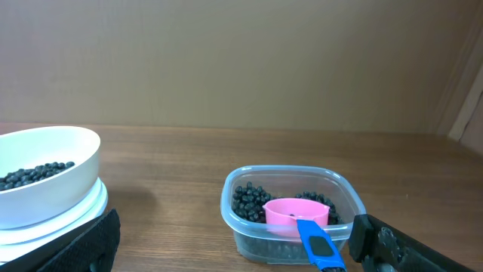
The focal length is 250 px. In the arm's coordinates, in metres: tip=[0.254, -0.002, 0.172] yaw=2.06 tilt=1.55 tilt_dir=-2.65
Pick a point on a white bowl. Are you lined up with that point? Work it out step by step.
White bowl: pixel (32, 147)
Spot straight below the gripper: below the image
Offset right in the image ≈ -0.306 m
Offset up in the image ≈ 0.243 m
Image right, in the arm's axes = (cos(yaw), sin(yaw)) = (cos(2.06), sin(2.06)) = (-0.470, 0.883)
Image up, in the arm's axes = (-sin(yaw), cos(yaw)) = (-0.883, -0.470)
Move = offset right × image right + offset up × image up = -0.306 × (-0.470, 0.883) + 0.243 × (-0.883, -0.470) = (-0.071, -0.384) m
Target = tip + move = (0.254, -0.002) + (-0.071, -0.384) = (0.183, -0.386) m
Distance to move = √((-0.071)² + (-0.384)²) = 0.391 m
Lined up (within 0.02 m)? 0.391 ≥ 0.02, so no
